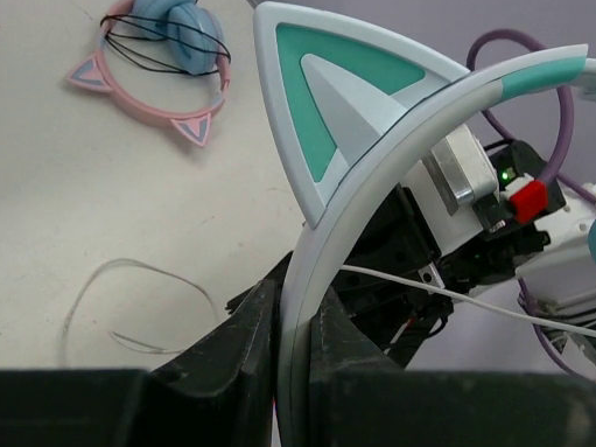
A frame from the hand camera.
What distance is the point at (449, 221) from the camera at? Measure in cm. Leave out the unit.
27.3
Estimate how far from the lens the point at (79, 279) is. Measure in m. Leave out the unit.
0.468
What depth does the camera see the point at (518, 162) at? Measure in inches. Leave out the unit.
11.7
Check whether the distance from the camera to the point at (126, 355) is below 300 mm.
no
